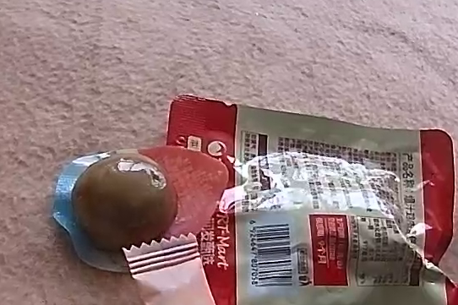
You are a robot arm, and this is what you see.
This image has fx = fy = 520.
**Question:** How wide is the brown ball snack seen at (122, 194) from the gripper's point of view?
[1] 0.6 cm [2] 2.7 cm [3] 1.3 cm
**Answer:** [2] 2.7 cm

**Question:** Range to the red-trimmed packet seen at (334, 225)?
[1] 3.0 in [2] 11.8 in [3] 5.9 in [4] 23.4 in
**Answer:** [3] 5.9 in

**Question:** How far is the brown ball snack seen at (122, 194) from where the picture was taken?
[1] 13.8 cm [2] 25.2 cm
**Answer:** [1] 13.8 cm

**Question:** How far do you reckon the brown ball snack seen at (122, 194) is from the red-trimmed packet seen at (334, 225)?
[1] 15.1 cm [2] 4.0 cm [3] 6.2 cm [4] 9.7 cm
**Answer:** [3] 6.2 cm

